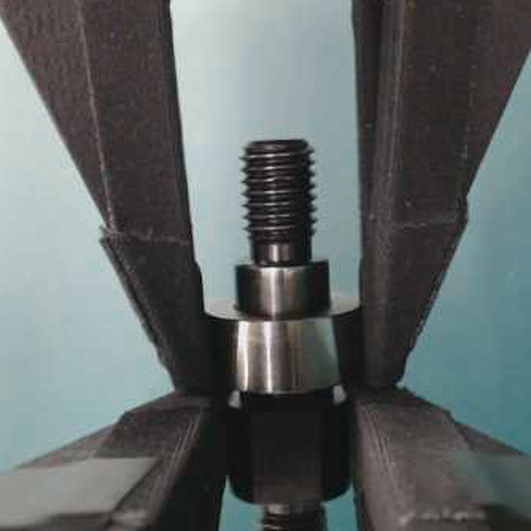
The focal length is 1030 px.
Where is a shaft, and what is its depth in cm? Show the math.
Location: (280, 197)
Opposite edges: (278, 140), (278, 264)
Apparent span = 264 − 140 = 124 px
Real span ≈ 1.6 cm
Distance = focal length × real span ÷ apparent span = 1030 × 1.6 ÷ 124 = 13.3 cm
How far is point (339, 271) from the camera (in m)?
0.21
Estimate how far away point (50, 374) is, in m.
0.20
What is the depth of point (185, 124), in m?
0.22
